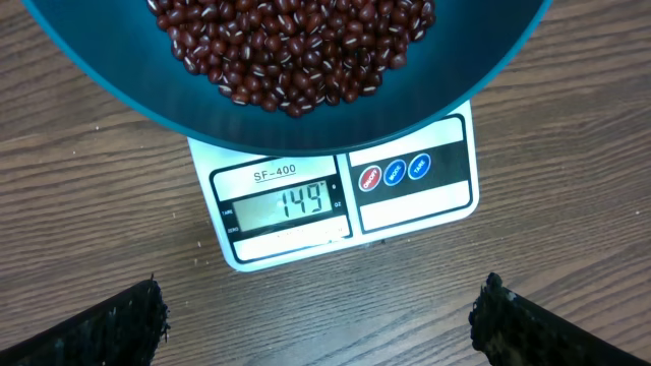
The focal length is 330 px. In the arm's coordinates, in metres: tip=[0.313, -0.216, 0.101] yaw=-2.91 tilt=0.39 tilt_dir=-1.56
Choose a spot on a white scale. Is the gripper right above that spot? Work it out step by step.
White scale: pixel (299, 207)
Going straight down, the gripper lands at: (310, 230)
Error right in the picture ≈ -0.007 m
Error up in the picture ≈ 0.013 m
Picture right, in the arm's axes = (cos(yaw), sin(yaw)) = (cos(-2.91), sin(-2.91)) = (-0.973, -0.230)
Picture up, in the arm's axes = (-sin(yaw), cos(yaw)) = (0.230, -0.973)
Move = error right * picture right + error up * picture up = -0.007 * (-0.973, -0.230) + 0.013 * (0.230, -0.973) = (0.010, -0.011) m
Goal = tip + move = (0.313, -0.216) + (0.010, -0.011) = (0.323, -0.227) m
Length of the move = sqrt(0.010^2 + (-0.011)^2) = 0.015 m
Lined up (within 0.02 m)? 0.015 < 0.02, so yes
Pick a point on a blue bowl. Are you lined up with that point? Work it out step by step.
Blue bowl: pixel (105, 31)
Going straight down, the gripper lands at: (310, 230)
Error right in the picture ≈ -0.072 m
Error up in the picture ≈ 0.083 m
Picture right, in the arm's axes = (cos(yaw), sin(yaw)) = (cos(-2.91), sin(-2.91)) = (-0.973, -0.230)
Picture up, in the arm's axes = (-sin(yaw), cos(yaw)) = (0.230, -0.973)
Move = error right * picture right + error up * picture up = -0.072 * (-0.973, -0.230) + 0.083 * (0.230, -0.973) = (0.089, -0.064) m
Goal = tip + move = (0.313, -0.216) + (0.089, -0.064) = (0.402, -0.280) m
Length of the move = sqrt(0.089^2 + (-0.064)^2) = 0.110 m
Lined up (within 0.02 m)? 0.110 >= 0.02, so no
